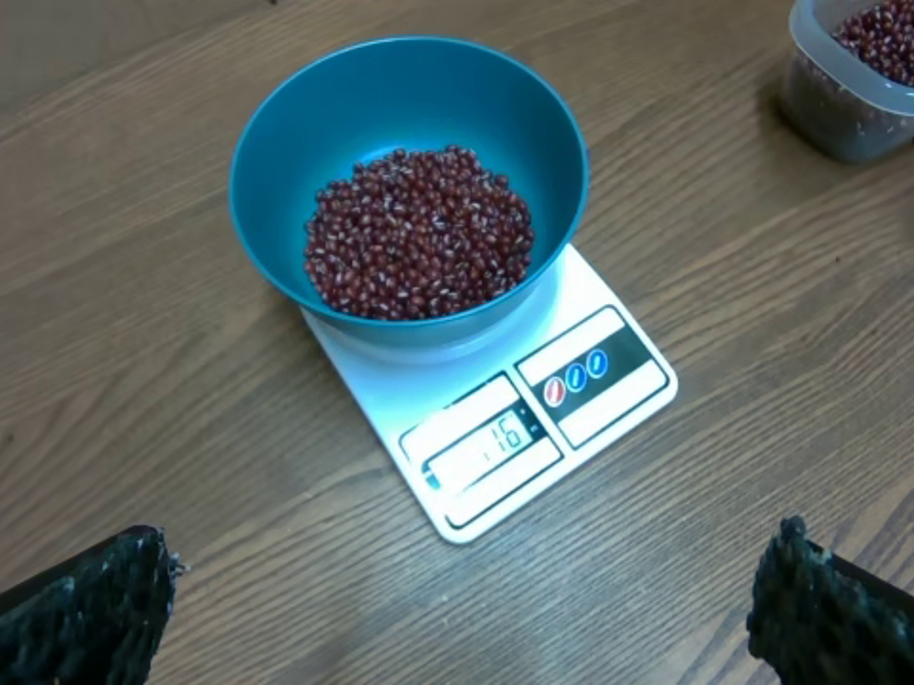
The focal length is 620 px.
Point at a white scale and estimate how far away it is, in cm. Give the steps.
Position in the image: (497, 408)
Edge pixels: (377, 434), (607, 287)
Size in pixels = sqrt((607 - 377)^2 + (434 - 287)^2) = 273 px
True size: about 15.2 cm
Depth = focal length * true size / size in pixels = 620 * 15.2 / 273 = 34.5 cm
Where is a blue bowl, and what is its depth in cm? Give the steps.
Position in the image: (414, 92)
Edge pixels: (280, 86), (537, 279)
Size in pixels = sqrt((537 - 280)^2 + (279 - 86)^2) = 321 px
True size: about 16.3 cm
Depth = focal length * true size / size in pixels = 620 * 16.3 / 321 = 31.5 cm
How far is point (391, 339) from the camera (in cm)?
29.5
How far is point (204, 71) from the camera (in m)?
0.462
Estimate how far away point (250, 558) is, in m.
0.317
